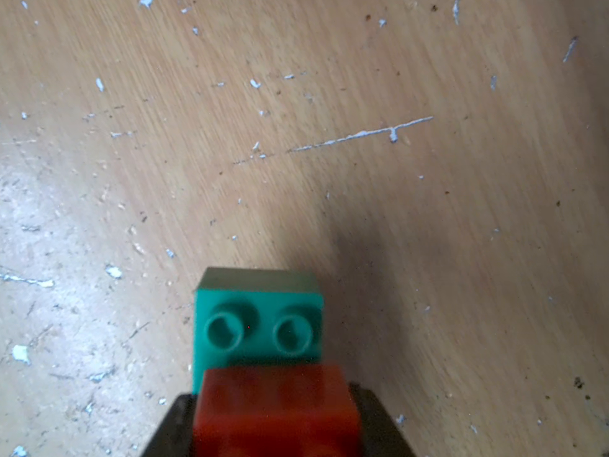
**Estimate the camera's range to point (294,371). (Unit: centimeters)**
about 9.5cm

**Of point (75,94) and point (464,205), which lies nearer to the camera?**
point (75,94)

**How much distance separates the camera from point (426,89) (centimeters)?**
about 17.2cm

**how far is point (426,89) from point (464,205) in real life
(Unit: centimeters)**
about 4.8cm

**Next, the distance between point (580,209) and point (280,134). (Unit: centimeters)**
about 12.8cm

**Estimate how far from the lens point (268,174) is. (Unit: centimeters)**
about 17.1cm

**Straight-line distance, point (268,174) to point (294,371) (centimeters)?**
about 9.1cm

